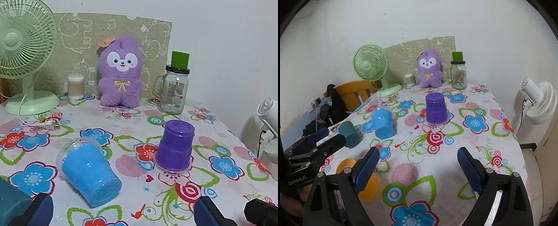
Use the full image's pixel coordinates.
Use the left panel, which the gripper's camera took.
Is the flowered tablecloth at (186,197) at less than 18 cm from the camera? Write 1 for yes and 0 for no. 0
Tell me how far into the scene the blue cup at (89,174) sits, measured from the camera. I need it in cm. 24.7 cm
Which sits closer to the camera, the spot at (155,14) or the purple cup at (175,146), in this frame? the purple cup at (175,146)
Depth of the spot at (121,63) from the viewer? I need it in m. 0.592 m
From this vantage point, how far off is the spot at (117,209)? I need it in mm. 257 mm
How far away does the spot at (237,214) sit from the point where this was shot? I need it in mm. 266 mm
